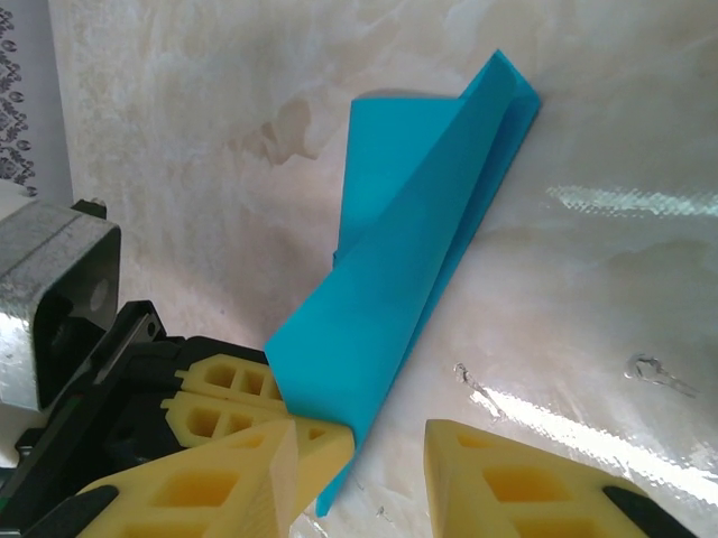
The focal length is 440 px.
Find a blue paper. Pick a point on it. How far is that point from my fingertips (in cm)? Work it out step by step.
Where the fingertips would meet: pixel (362, 440), depth ≈ 9.3 cm
Blue paper: pixel (432, 185), depth ≈ 10.7 cm
Forward = object depth − fingertip depth = 10.7 − 9.3 = 1.4 cm
Right of the fingertips ≈ 1.7 cm
Down from the fingertips ≈ -5.7 cm
Straight-line distance = √(forward² + right² + down²) = √(1.4² + 1.7² + (-5.7)²) = 6.1 cm
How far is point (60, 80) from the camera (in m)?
0.53
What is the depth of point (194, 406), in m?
0.14
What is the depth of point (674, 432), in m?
0.10
